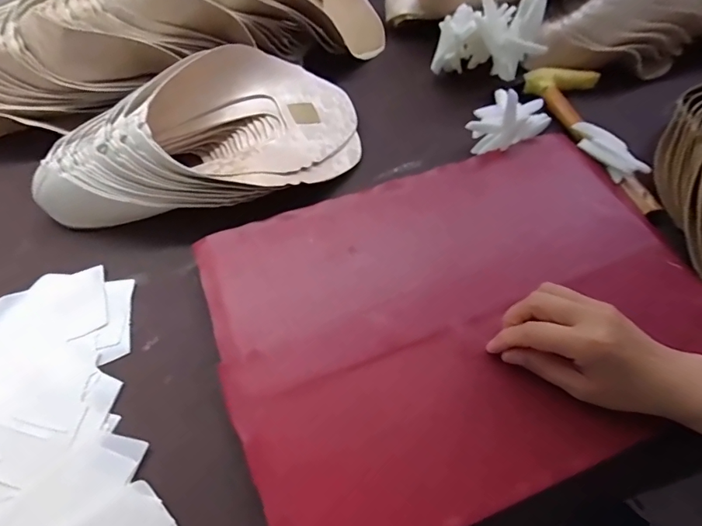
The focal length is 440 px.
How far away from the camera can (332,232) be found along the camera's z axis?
426 mm

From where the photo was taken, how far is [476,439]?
0.318 meters

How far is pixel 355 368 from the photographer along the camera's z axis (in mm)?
352

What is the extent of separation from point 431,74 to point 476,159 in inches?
6.79

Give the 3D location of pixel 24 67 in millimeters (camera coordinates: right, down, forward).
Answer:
(-345, -206, 466)

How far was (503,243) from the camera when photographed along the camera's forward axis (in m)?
0.449

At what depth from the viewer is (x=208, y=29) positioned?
49.1cm

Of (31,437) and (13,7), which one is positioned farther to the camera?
(13,7)

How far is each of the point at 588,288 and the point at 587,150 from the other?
0.158 metres

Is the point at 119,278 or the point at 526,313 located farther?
the point at 119,278

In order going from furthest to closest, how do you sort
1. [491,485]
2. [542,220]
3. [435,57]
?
1. [435,57]
2. [542,220]
3. [491,485]

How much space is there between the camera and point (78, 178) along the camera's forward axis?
1.325 feet

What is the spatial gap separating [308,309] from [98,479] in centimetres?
19.7

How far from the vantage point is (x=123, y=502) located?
31.0 cm

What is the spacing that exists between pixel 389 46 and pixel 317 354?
0.458 meters

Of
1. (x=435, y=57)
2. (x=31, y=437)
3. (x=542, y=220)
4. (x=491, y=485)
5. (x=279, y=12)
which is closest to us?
(x=491, y=485)

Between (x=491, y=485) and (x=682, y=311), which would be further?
(x=682, y=311)

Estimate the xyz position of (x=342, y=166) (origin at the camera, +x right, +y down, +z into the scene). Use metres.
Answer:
(-0.009, -0.107, 0.491)

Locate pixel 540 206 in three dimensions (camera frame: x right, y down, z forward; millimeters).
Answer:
(195, -58, 455)

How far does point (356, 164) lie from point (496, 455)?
0.327m

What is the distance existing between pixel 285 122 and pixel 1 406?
0.362 metres

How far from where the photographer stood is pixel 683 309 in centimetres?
38.3

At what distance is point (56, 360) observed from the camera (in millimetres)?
368
